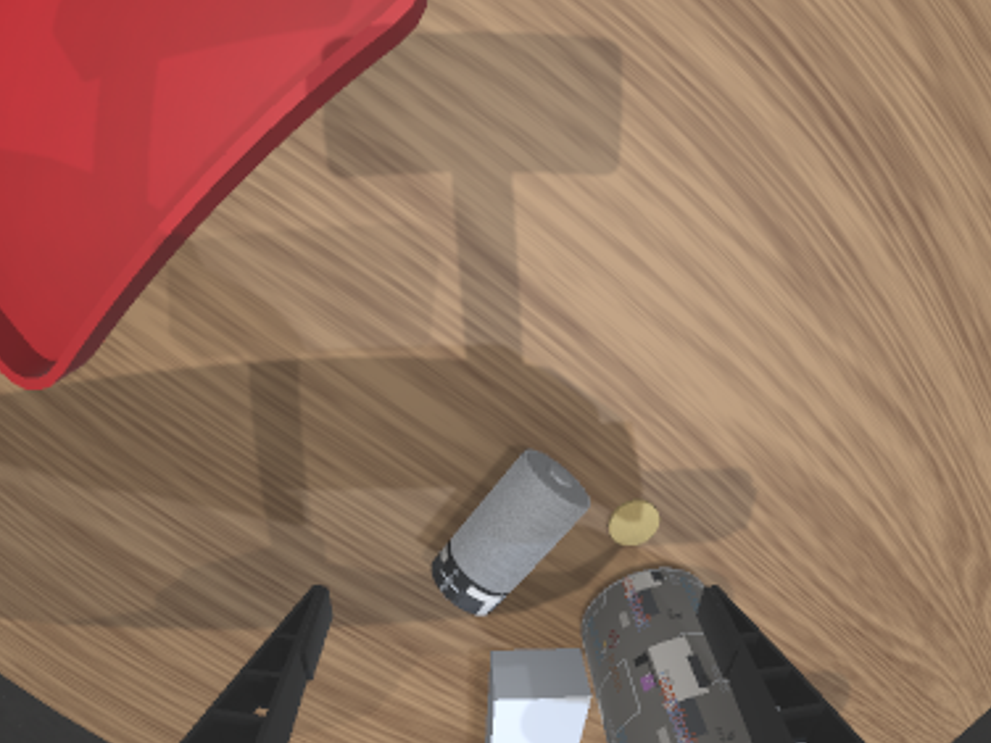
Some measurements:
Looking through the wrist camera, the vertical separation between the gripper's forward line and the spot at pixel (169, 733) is 5 in down.
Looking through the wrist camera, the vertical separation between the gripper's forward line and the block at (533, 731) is 3 in down.
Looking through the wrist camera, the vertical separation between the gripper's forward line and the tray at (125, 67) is 6 in up.
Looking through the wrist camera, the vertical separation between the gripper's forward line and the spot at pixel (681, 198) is 4 in up.
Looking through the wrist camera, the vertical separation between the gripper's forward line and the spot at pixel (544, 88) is 5 in up.
